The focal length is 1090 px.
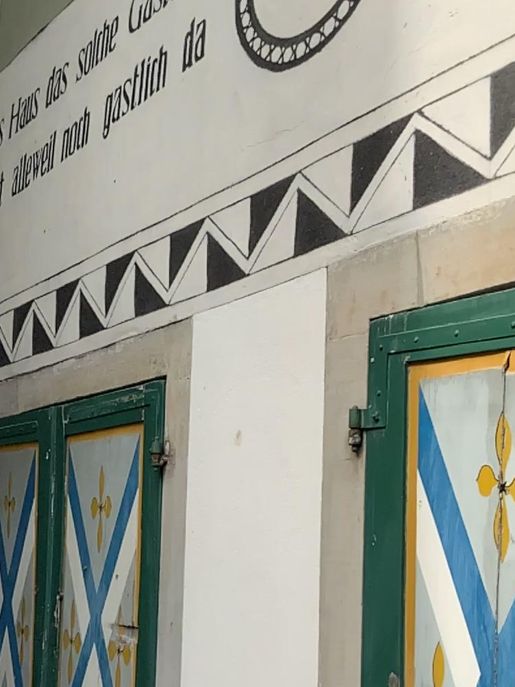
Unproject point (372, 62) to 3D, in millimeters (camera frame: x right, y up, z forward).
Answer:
(236, 579, 2362)

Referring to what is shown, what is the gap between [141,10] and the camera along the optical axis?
347cm

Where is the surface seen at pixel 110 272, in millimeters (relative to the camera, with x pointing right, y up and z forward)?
(-441, 211, 3302)

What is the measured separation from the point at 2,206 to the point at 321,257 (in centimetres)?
221

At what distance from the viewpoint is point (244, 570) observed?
100 inches

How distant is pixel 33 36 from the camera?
434cm

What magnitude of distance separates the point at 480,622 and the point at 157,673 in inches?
48.9

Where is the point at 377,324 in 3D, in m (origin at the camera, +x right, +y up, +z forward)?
(0.24, 0.04, 2.23)

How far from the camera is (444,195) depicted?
6.95ft

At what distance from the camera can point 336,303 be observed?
2.34 m

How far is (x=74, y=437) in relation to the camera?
11.2 ft

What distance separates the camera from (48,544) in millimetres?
3469

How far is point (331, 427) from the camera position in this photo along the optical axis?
228 cm

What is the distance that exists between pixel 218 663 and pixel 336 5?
1.53 meters

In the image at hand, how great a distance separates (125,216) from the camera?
325 cm
